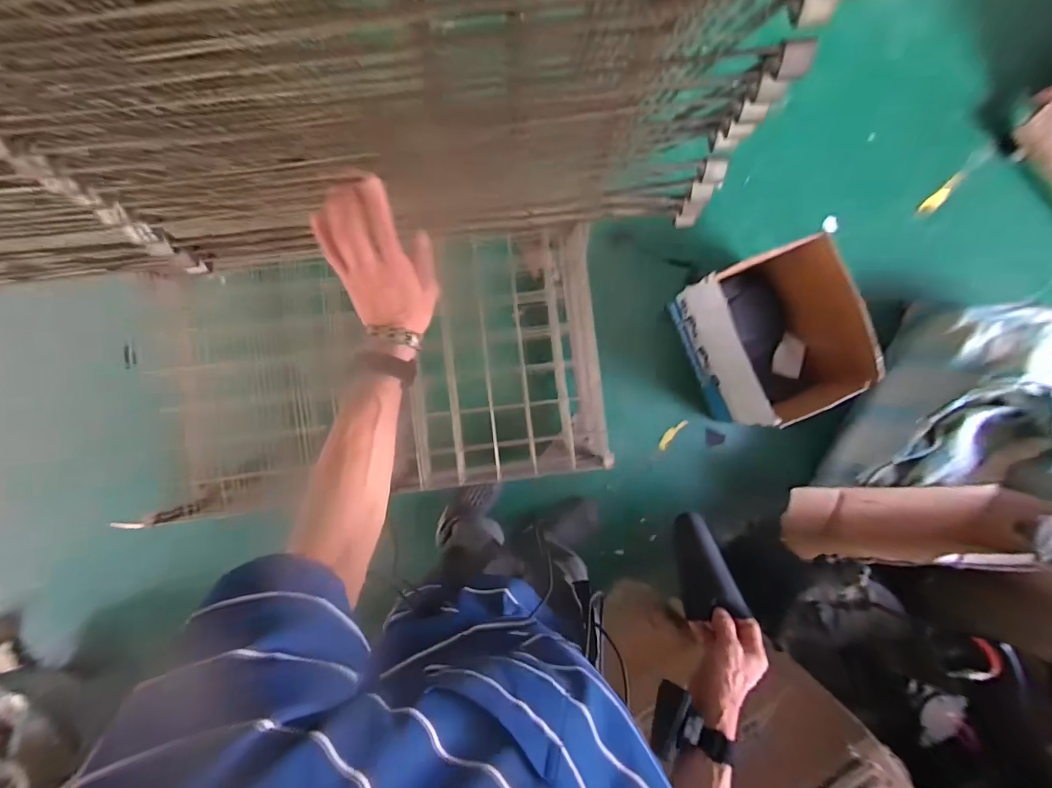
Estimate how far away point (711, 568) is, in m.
0.661
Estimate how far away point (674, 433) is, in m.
1.452
